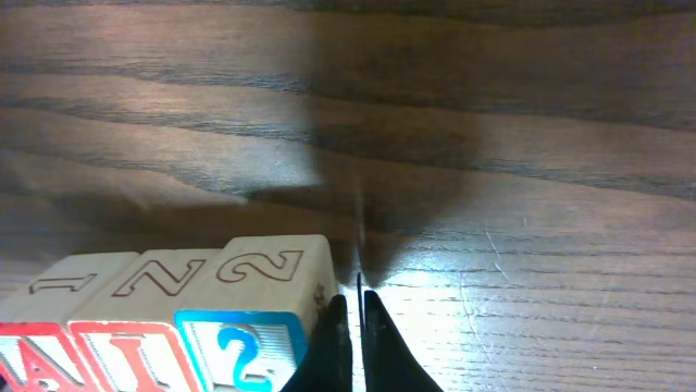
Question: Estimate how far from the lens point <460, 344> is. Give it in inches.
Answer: It's roughly 4.2 in from the lens.

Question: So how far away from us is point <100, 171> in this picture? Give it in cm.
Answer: Somewhere near 10.0 cm.

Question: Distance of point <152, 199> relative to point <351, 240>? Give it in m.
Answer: It comes to 0.058 m.

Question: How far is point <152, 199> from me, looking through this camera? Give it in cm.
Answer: 10.1 cm or so.

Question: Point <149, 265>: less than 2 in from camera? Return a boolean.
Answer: false

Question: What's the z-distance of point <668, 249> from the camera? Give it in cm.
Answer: Its depth is about 8.5 cm.

